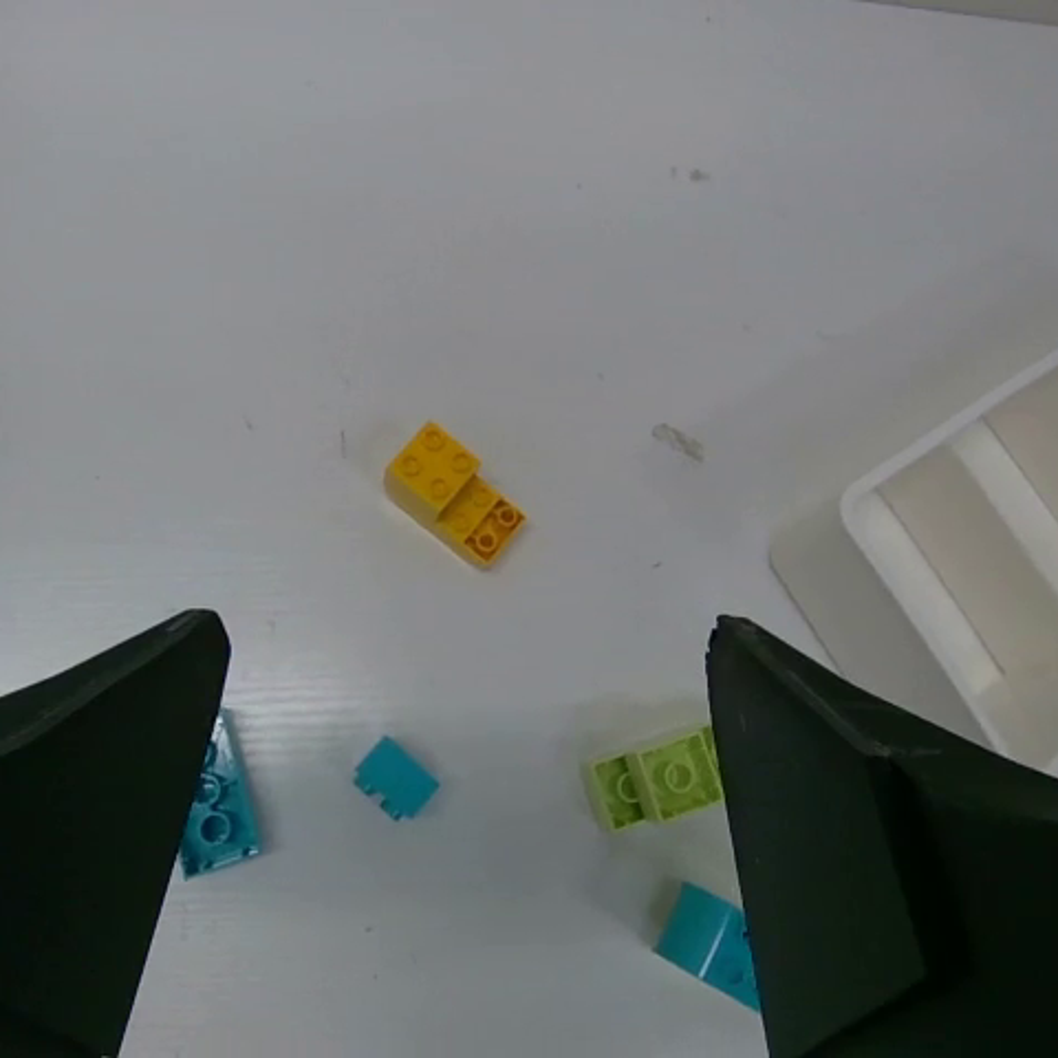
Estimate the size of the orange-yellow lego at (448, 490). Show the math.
True size: about 6.5 cm
Edge pixels: (402, 452), (508, 539)
Size in the image = sqrt((508 - 402)^2 + (539 - 452)^2) = 137 px
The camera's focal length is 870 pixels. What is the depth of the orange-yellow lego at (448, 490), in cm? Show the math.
Depth = focal length * true size / size in the image = 870 * 6.5 / 137 = 41.3 cm
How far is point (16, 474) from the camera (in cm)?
39.3
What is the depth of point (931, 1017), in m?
0.076
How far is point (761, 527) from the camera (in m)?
0.452
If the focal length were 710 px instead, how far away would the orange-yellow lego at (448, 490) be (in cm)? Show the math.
Depth = focal length * true size / size in the image = 710 * 6.5 / 137 = 33.7 cm
